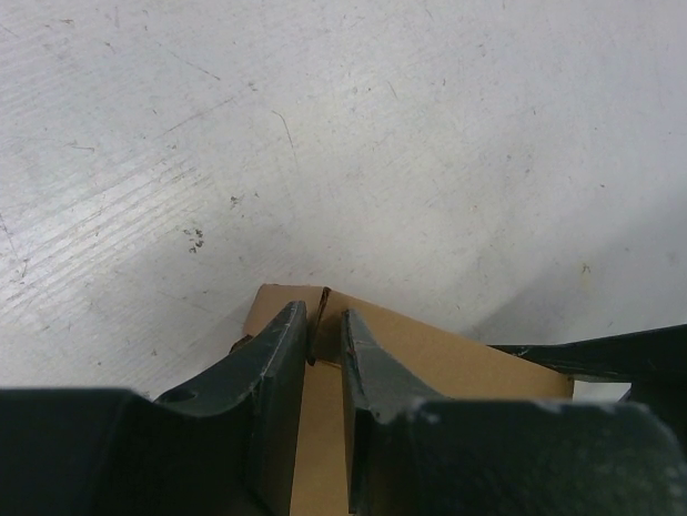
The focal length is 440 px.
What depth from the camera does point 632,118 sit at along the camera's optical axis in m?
0.326

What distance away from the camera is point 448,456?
0.030 metres

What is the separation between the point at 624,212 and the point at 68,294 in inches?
14.16

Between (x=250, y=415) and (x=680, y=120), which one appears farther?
(x=680, y=120)

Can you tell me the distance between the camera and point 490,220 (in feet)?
0.905

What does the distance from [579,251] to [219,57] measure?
26.3 cm

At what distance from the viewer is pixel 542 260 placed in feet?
0.964

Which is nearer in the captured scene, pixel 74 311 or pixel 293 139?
pixel 74 311

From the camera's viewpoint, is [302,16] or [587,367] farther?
[302,16]

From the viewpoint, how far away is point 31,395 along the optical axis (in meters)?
0.033

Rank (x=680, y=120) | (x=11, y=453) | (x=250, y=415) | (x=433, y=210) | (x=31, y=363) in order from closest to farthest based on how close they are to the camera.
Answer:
1. (x=11, y=453)
2. (x=250, y=415)
3. (x=31, y=363)
4. (x=433, y=210)
5. (x=680, y=120)

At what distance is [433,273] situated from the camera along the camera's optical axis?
260mm

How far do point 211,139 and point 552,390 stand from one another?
19.2 cm

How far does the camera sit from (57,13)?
0.183m

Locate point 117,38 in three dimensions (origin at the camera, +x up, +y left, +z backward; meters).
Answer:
(0.098, 0.101, -0.192)

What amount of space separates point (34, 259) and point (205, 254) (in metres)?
0.070

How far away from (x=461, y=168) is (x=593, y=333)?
0.162 meters

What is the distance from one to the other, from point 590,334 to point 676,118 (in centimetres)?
18.8

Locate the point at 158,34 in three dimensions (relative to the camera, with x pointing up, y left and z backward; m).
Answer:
(0.102, 0.085, -0.199)

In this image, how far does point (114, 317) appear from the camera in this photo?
0.635 ft

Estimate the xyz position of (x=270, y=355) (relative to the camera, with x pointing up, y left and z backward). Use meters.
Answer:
(-0.022, 0.016, -0.096)

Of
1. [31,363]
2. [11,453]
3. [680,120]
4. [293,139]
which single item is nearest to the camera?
[11,453]

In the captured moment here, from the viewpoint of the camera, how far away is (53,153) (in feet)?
0.602
